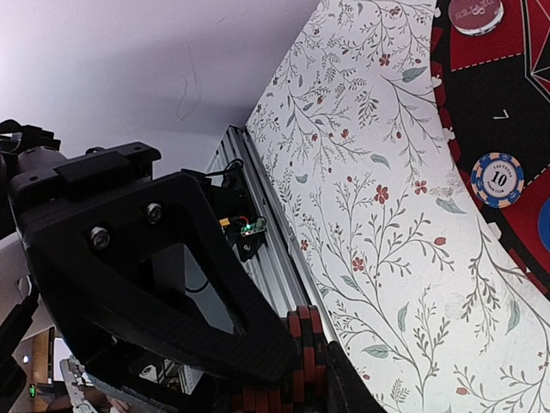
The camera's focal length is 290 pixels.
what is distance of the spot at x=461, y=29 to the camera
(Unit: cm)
Approx. 21.2 cm
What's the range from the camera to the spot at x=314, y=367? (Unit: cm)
Approx. 7.4 cm
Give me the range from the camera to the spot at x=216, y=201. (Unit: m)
Approx. 0.479 m
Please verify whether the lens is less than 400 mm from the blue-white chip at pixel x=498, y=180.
Yes
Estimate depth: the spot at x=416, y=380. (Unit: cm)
Approx. 21.1 cm
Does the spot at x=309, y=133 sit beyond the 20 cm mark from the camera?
Yes
